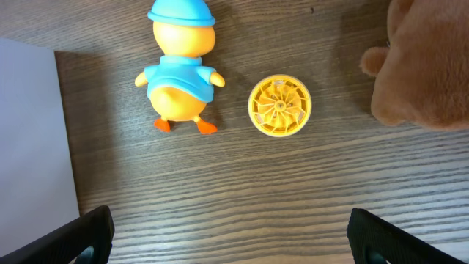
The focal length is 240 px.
To tow the brown plush toy seen at (419,69) over to the yellow disc seen at (279,106), which way should the robot drag it, right or left?
=> left
Suppose the yellow disc seen at (279,106) leans over sideways onto the duck seen at (181,81). Which side of the yellow disc seen at (279,106) should be propped, left or right, camera's view?
=> left
Suppose a half-photo thumbnail must include the brown plush toy seen at (419,69). Which half, left or right, should it show?
=> right
